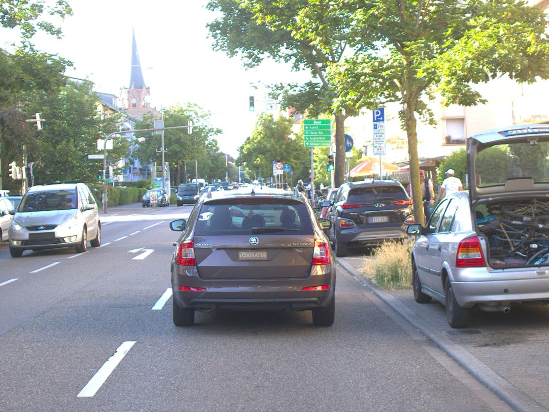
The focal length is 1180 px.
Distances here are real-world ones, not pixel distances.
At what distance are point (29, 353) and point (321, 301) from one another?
284 cm

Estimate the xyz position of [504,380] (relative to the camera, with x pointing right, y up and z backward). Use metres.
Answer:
(1.76, -1.32, -9.01)

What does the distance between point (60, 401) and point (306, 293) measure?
3555mm

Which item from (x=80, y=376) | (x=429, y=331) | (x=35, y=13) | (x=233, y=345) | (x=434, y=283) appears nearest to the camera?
(x=80, y=376)

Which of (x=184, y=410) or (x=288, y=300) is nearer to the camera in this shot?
(x=184, y=410)

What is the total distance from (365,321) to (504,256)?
5.78ft

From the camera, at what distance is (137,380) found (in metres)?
9.28

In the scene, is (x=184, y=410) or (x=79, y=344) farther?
(x=79, y=344)

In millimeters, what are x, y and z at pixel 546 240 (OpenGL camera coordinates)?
(2747, -343, -11934)

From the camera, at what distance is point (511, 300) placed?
1156 cm

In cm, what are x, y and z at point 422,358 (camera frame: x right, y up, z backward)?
(131, -134, -1038)

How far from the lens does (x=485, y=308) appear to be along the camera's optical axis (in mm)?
12129

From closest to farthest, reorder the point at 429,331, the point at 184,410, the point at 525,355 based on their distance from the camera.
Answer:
the point at 184,410 → the point at 525,355 → the point at 429,331

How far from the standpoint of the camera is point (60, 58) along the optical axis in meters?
28.8

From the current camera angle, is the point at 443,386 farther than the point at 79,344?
No

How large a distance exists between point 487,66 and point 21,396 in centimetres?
979

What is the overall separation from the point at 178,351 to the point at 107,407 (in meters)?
2.70

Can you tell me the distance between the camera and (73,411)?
7.99m

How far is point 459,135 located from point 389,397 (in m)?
70.1

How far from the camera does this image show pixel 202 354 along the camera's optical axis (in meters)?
10.6

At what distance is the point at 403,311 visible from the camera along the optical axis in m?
14.4

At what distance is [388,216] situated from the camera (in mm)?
24183

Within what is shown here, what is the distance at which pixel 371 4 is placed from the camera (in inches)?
720
